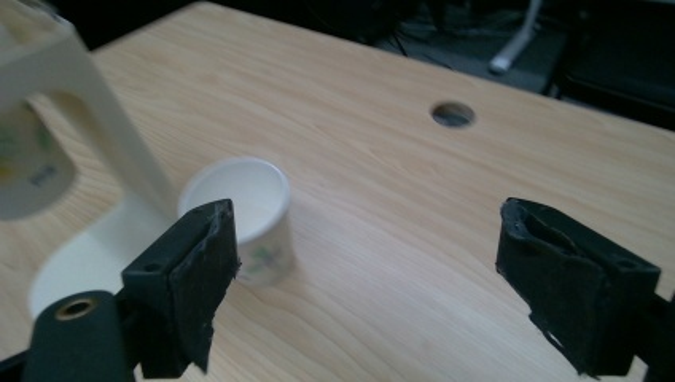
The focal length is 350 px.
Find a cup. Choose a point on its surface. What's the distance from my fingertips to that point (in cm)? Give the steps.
Where the fingertips would meet: pixel (364, 217), depth ≈ 11.2 cm
Cup: pixel (247, 180), depth ≈ 25.1 cm
Forward = object depth − fingertip depth = 25.1 − 11.2 = 13.9 cm
Right of the fingertips ≈ -7.3 cm
Down from the fingertips ≈ -1.7 cm
Distance = √(forward² + right² + down²) = √(13.9² + (-7.3)² + (-1.7)²) = 15.8 cm
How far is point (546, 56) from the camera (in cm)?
162.9
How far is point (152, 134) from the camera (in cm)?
40.6
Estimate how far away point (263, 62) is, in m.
0.495
